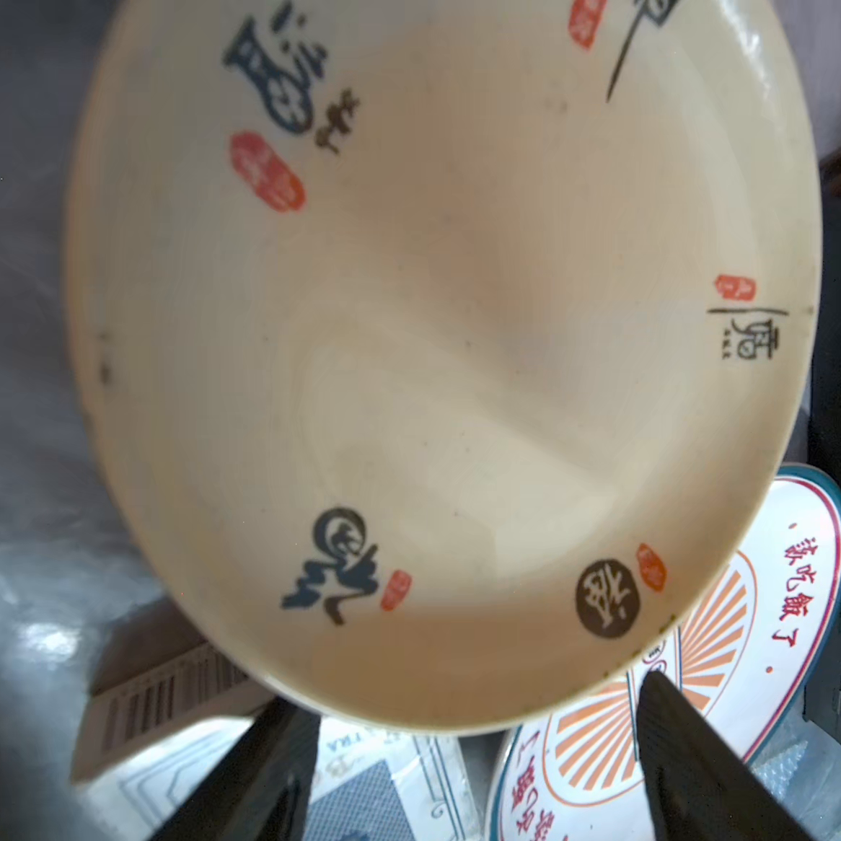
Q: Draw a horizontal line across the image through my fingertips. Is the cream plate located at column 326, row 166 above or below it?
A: Above.
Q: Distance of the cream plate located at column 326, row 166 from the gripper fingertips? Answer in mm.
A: Approximately 93 millimetres.
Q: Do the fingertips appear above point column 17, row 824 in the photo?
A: Yes.
